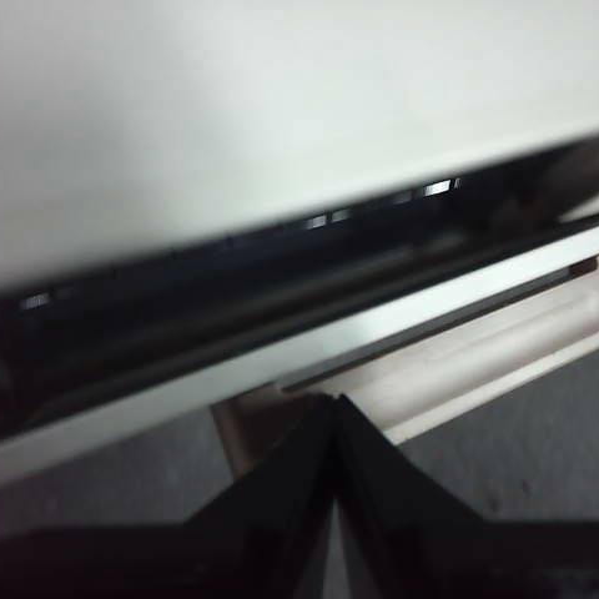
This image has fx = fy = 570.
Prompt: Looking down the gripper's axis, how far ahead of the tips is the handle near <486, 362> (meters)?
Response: 0.045 meters

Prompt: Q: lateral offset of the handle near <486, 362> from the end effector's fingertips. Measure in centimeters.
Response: 4.4 centimeters right

